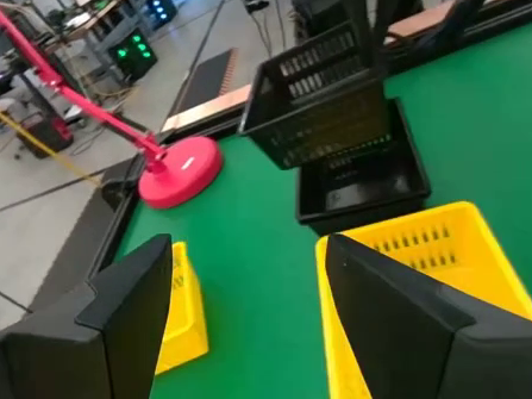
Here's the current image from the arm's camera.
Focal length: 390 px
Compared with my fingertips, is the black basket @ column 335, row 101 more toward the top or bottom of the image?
The black basket @ column 335, row 101 is nearer the top of the image than the fingertips.
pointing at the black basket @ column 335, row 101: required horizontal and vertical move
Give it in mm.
Just 76 millimeters to the right and 21 millimeters up.
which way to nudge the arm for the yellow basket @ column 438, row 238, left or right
I'd say right.
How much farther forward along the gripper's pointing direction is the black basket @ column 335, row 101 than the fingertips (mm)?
Approximately 177 millimeters.
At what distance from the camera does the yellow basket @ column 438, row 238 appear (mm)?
Roughly 291 millimeters.
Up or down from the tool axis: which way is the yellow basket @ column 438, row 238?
For pointing at the yellow basket @ column 438, row 238, the required vertical shift in the gripper's own frame is down.
